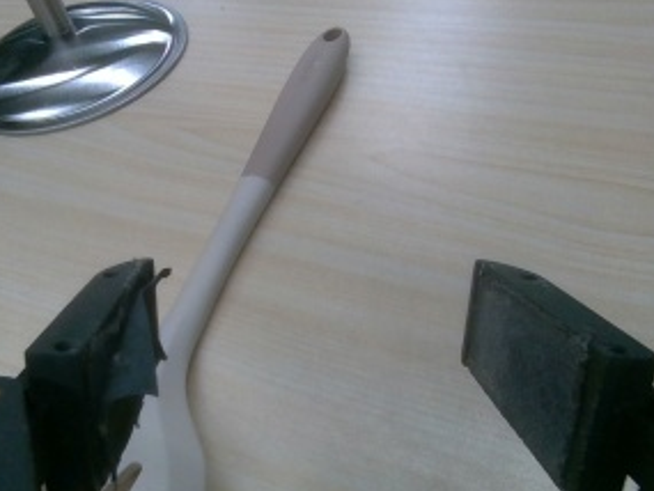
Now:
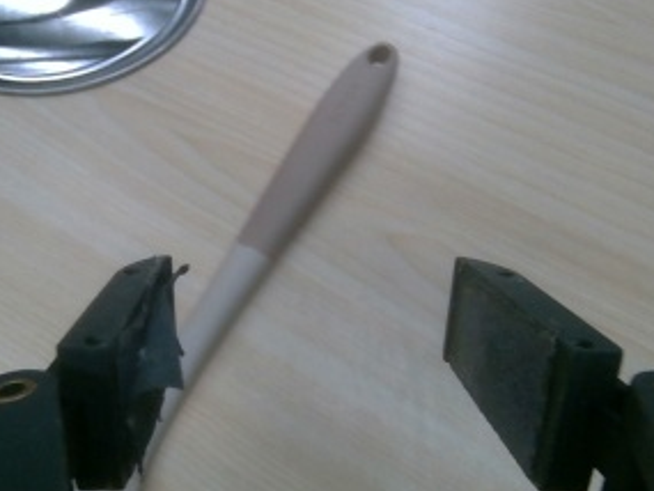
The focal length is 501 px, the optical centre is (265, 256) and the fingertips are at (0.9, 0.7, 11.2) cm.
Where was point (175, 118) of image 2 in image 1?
[176, 119]
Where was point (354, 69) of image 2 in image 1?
[313, 48]
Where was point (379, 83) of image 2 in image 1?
[337, 54]
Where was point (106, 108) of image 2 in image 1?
[120, 125]
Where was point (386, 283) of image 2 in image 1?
[378, 188]
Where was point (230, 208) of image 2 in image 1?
[231, 166]
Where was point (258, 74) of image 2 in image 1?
[238, 77]
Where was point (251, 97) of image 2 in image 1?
[235, 92]
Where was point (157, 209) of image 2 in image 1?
[171, 180]
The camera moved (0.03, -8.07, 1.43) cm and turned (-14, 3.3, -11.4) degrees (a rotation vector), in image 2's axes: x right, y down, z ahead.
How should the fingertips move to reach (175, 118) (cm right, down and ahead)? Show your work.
Match in image 1: (176, 119)
Lens distortion: small
Without the rotation = (176, 119) rotated by (14, -3.3, 11.4) degrees = (180, -48)
Shift in y = -48 - 118 = -166 px
Pixels from centre = -48 - 256 = -304 px
Depth = (focal length * move down - pixels from centre * move ahead) / shift = (501 * (-8.07) - (-304) * 1.43) / (-166) = (-4043.07 - (-434.72)) / (-166) = -3608.35 / (-166) = 21.7 cm
Right of the camera = (x - centre x) * depth / focal length = (175 - 265) * 21.7 / 501 = -3.9 cm
Down from the camera = (y - centre y) * depth / focal length = (118 - 256) * 21.7 / 501 = -6.0 cm
Offset = (right, down, depth) - fingertips = (-3.9, -6.0, 21.7) - (0.9, 0.7, 11.2) = (-4.8, -6.7, 10.5) cm
Is that point where the fingertips would close? no
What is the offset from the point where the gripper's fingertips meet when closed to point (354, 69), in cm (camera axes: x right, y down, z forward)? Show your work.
Match in image 1: (313, 48)
Lens distortion: small
Without the rotation = (313, 48) rotated by (14, -3.3, 11.4) degrees = (348, -99)
Shift in y = -99 - 69 = -168 px
Pixels from centre = -99 - 256 = -355 px
Depth = (focal length * move down - pixels from centre * move ahead) / shift = (501 * (-8.07) - (-355) * 1.43) / (-168) = (-4043.07 - (-507.65)) / (-168) = -3535.42 / (-168) = 21.0 cm
Right of the camera = (x - centre x) * depth / focal length = (354 - 265) * 21.0 / 501 = 3.7 cm
Down from the camera = (y - centre y) * depth / focal length = (69 - 256) * 21.0 / 501 = -7.8 cm
Offset = (right, down, depth) - fingertips = (3.7, -7.8, 21.0) - (0.9, 0.7, 11.2) = (2.8, -8.5, 9.8) cm
Is that point where the fingertips would close? no
